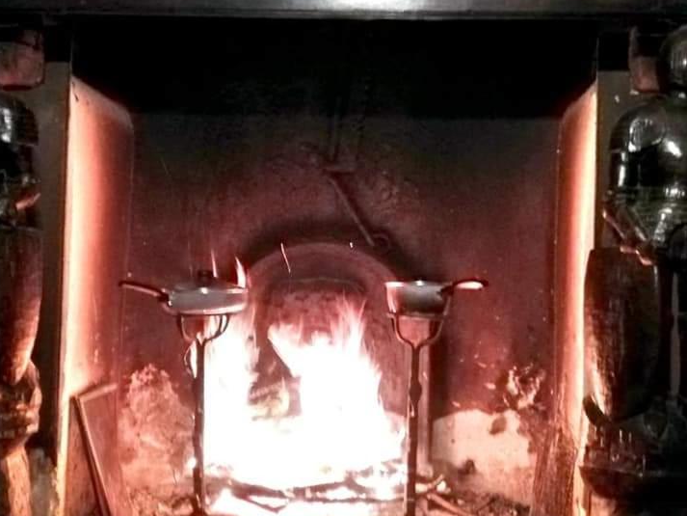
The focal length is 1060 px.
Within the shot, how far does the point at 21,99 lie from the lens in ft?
7.11

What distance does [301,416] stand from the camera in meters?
2.54

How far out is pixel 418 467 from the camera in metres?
2.54

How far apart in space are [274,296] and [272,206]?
22 centimetres

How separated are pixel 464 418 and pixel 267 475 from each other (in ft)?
1.64

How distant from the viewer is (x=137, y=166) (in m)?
2.59

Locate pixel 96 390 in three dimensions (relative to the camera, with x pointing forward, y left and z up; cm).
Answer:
(239, 56, -30)

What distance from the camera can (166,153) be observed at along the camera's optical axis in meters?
2.59

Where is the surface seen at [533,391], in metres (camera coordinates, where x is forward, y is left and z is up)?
(2.54, -0.45, -0.32)

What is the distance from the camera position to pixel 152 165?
102 inches

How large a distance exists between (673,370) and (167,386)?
1185mm

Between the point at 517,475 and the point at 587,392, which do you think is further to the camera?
the point at 517,475

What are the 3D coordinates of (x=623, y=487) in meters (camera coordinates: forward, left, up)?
(1.92, -0.51, -0.41)

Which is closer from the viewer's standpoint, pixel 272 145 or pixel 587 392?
pixel 587 392

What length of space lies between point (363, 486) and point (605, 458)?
2.27 feet

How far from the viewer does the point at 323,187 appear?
260 centimetres

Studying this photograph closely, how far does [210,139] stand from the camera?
2588mm

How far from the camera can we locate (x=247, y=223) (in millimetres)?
2601

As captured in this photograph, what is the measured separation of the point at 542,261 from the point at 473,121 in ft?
1.24

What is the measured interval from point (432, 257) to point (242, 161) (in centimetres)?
52

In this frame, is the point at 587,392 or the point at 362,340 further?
the point at 362,340
